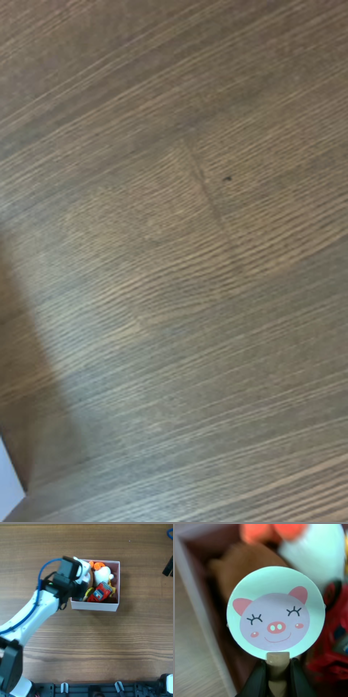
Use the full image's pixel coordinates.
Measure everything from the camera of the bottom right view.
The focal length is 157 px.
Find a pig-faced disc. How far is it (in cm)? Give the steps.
Position in the image: (275, 618)
Edges: (226, 612), (324, 612)
Apparent size = 324 - 226 = 98 px
Physical size ≈ 5.3 cm
Distance from the camera = focal length · physical size / apparent size = 157 · 5.3 / 98 = 8.5 cm
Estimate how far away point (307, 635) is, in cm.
8.7
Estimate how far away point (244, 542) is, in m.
0.145
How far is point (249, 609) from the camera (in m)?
0.081
